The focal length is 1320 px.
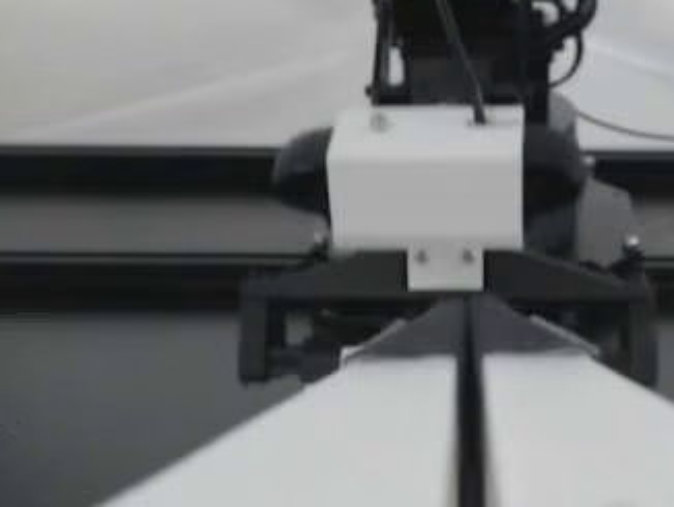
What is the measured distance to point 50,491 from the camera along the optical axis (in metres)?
0.629

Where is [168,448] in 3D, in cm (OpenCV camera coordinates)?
(-8.1, 9.4, 65.2)

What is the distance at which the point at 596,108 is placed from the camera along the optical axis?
948 mm

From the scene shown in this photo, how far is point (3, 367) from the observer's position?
725mm

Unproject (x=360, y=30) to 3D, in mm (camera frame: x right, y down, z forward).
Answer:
(17, -159, 943)

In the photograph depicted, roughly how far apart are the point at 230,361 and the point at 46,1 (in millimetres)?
360

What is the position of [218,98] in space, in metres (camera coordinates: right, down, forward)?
(-0.085, -0.113, 0.974)

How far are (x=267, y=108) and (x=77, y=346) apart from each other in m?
0.297

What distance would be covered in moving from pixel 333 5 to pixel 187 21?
10.4cm

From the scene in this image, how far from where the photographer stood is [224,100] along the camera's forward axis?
0.974 meters

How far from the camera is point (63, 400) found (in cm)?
69.4

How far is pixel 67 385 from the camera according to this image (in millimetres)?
704

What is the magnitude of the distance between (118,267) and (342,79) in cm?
25.7

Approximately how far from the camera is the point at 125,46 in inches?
37.86

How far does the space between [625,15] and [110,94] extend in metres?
0.373

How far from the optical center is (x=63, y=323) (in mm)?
760

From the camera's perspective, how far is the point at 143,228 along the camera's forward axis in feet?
2.836
